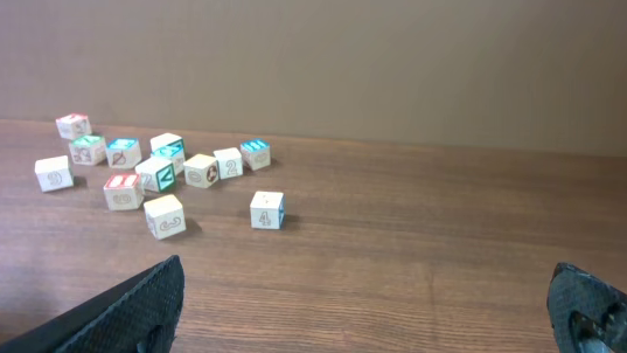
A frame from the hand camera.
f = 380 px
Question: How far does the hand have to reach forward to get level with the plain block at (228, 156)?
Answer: 371 millimetres

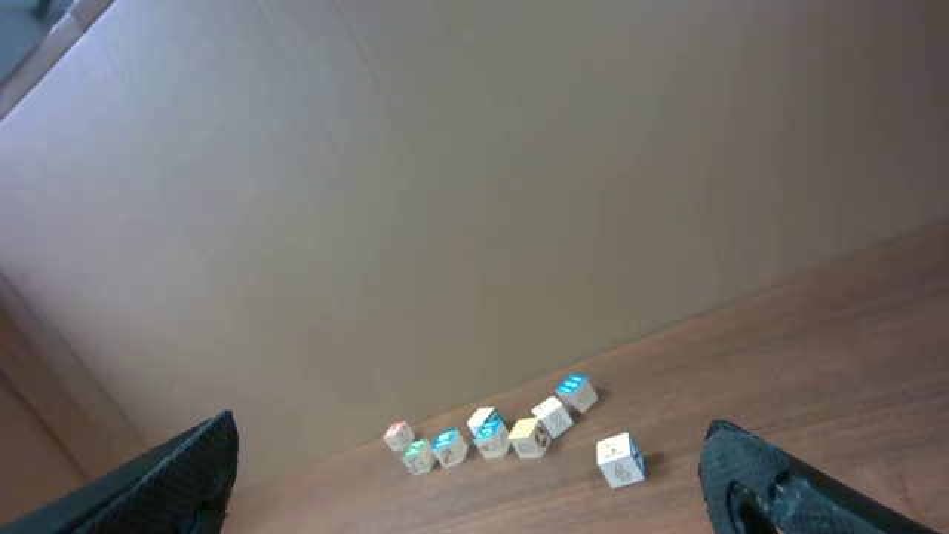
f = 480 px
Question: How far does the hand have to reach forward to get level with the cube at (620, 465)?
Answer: 230 millimetres

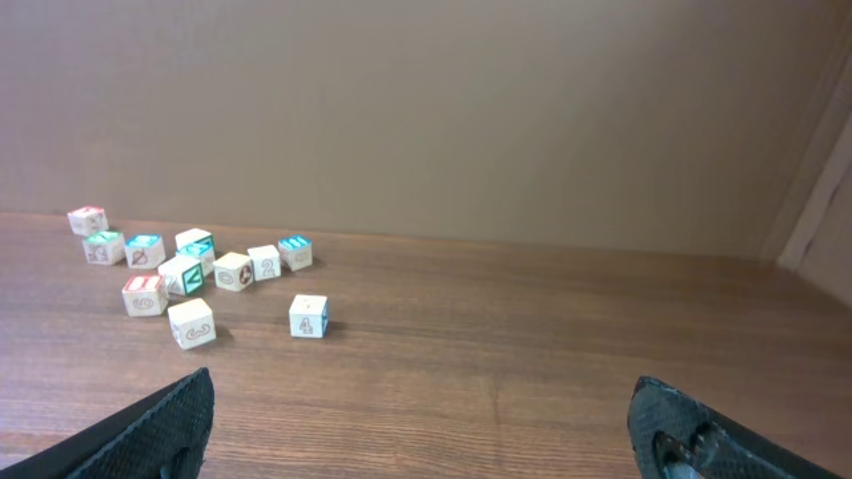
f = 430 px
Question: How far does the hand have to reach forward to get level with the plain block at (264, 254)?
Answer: 370 millimetres

